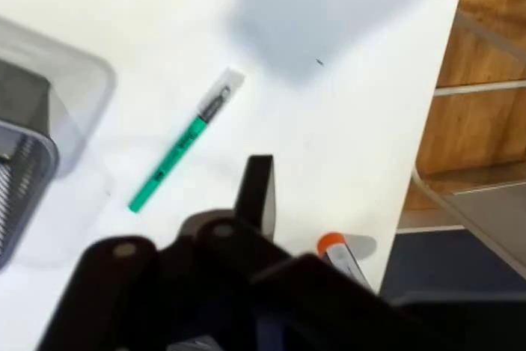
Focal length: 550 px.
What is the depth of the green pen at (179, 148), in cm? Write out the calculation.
Actual size ≈ 13.2 cm
Edge pixels: (133, 211), (236, 72)
Apparent size = √((236 − 133)² + (211 − 72)²) = 173 px
Depth = focal length × actual size ÷ apparent size = 550 × 13.2 ÷ 173 = 42.0 cm
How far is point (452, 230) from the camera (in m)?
1.31
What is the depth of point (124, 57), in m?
0.37
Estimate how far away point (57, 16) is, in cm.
34.6
